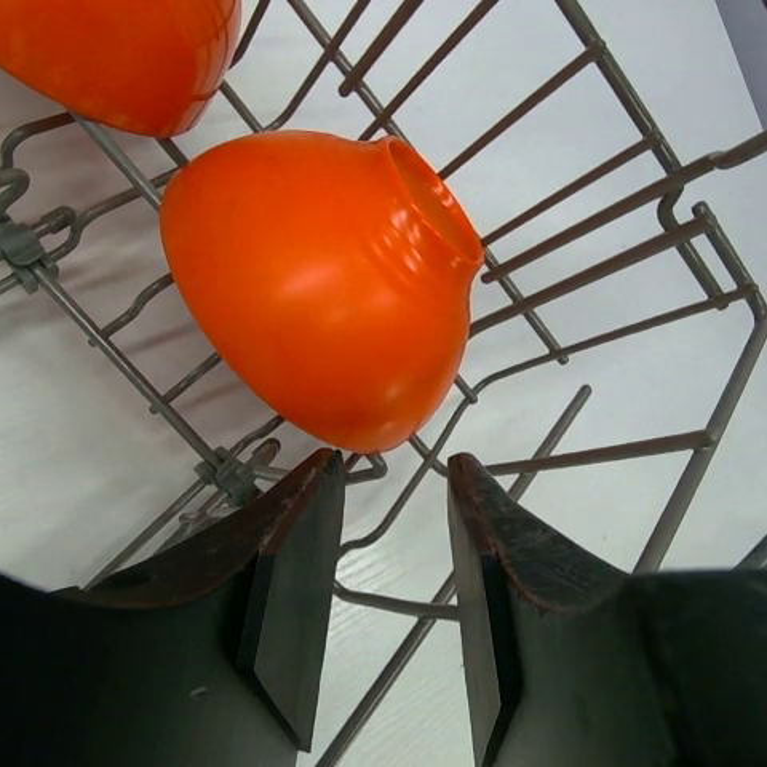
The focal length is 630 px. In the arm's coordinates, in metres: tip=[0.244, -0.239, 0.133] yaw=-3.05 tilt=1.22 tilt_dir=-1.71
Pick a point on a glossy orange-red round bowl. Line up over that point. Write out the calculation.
Glossy orange-red round bowl: at (325, 256)
Where the gripper would land: (232, 502)
Offset right in the picture ≈ -0.016 m (measured parallel to the ground, though from here the point appears right of the landing spot)
Offset up in the picture ≈ 0.051 m
Picture right, in the arm's axes = (cos(yaw), sin(yaw)) = (cos(-3.05), sin(-3.05)) = (-0.996, -0.091)
Picture up, in the arm's axes = (-sin(yaw), cos(yaw)) = (0.091, -0.996)
Move = offset right × picture right + offset up × picture up = -0.016 × (-0.996, -0.091) + 0.051 × (0.091, -0.996) = (0.021, -0.049) m
Goal = tip + move = (0.244, -0.239) + (0.021, -0.049) = (0.265, -0.288) m
Distance to move = √(0.021² + (-0.049)²) = 0.053 m
Already lined up (within 0.02 m)? 0.053 ≥ 0.02, so no
